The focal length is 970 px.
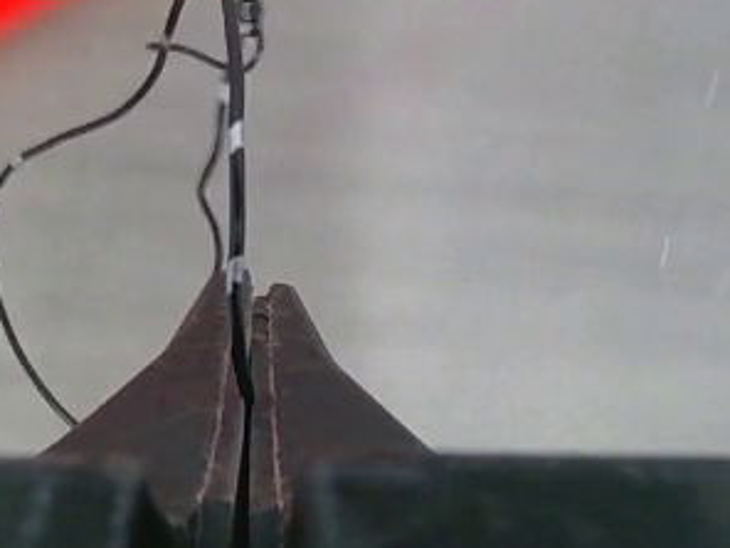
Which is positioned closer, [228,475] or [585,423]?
[228,475]

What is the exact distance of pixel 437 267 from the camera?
1.026 feet

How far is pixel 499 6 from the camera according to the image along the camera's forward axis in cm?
31.6

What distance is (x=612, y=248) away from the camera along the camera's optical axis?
321 mm

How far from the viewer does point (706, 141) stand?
32.6 cm

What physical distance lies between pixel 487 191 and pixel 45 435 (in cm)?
15.9

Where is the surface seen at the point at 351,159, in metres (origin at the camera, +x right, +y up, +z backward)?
(-0.005, 0.037, -0.309)

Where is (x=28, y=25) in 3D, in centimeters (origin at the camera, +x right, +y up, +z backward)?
(-10.7, 7.9, -29.3)

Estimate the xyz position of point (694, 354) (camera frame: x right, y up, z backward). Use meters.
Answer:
(0.105, -0.025, -0.325)

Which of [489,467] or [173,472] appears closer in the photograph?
[489,467]

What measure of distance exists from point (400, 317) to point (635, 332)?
0.250 feet

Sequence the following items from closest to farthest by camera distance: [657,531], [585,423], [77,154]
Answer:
1. [657,531]
2. [77,154]
3. [585,423]

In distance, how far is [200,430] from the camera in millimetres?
87

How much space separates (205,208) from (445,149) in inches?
3.11

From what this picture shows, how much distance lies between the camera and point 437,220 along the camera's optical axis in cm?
31.3

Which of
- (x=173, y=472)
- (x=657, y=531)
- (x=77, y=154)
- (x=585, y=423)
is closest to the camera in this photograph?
(x=657, y=531)

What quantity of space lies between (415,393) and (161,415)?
0.739 feet

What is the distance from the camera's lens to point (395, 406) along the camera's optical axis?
12.24 inches

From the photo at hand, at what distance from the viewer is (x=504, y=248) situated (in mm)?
316

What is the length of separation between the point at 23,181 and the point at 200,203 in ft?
0.184

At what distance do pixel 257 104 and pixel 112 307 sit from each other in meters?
0.079

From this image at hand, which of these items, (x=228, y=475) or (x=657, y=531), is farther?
(x=228, y=475)

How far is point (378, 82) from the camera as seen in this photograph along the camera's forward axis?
31.0cm
